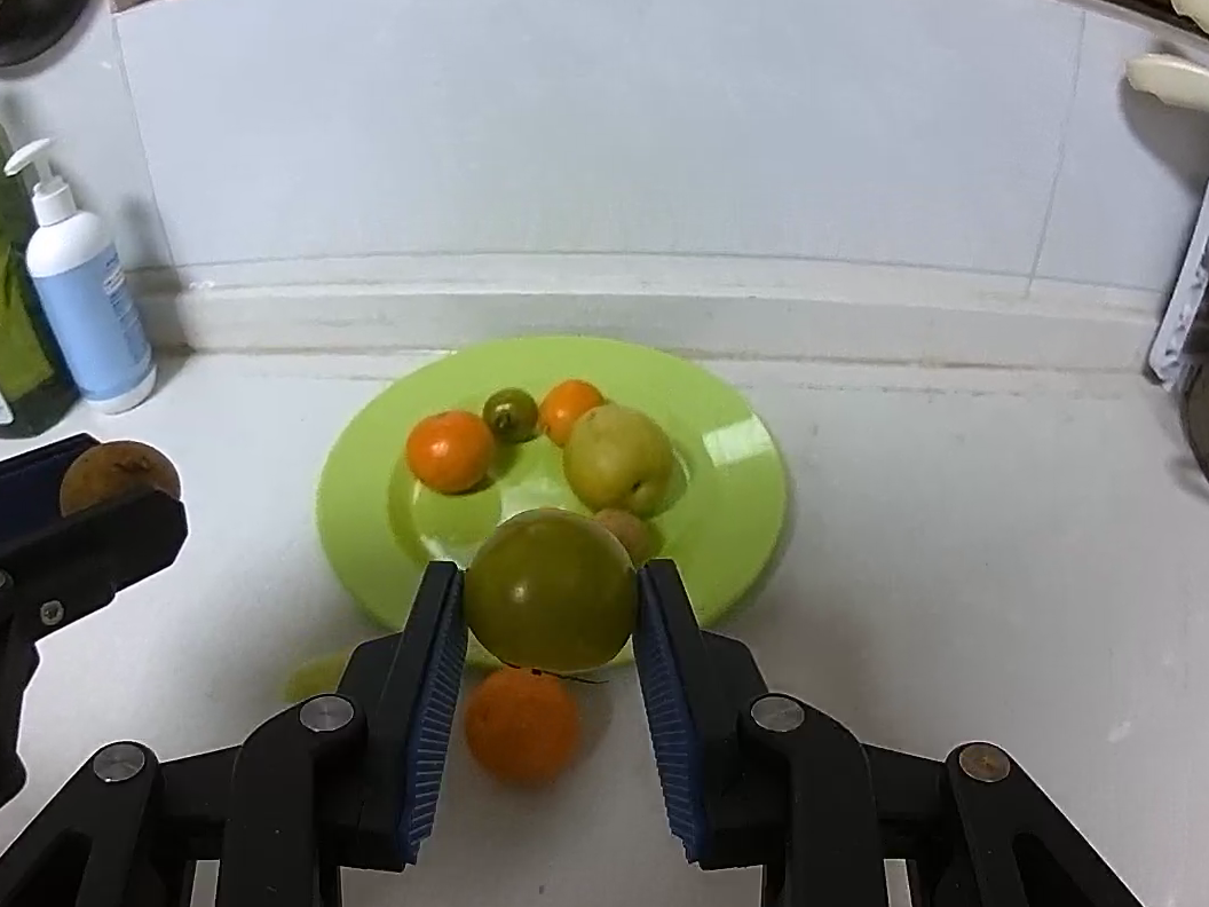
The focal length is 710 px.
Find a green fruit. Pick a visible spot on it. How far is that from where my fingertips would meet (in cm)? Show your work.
Where the fingertips would meet: at (554, 585), depth ≈ 12.9 cm
Green fruit: at (548, 592), depth ≈ 10.8 cm
Forward = object depth - fingertip depth = 10.8 - 12.9 = -2.1 cm
Right of the fingertips ≈ -0.1 cm
Down from the fingertips ≈ -0.5 cm
Distance = √(forward² + right² + down²) = √((-2.1)² + (-0.1)² + (-0.5)²) = 2.2 cm
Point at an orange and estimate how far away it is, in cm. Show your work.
Location: (447, 448)
Opposite edges: (405, 451), (494, 451)
Apparent span = 494 - 405 = 89 px
Physical span ≈ 4.2 cm
Depth = focal length · physical span / apparent span = 710 · 4.2 / 89 = 33.5 cm
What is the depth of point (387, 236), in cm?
42.7
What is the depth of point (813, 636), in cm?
27.1
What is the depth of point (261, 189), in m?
0.414
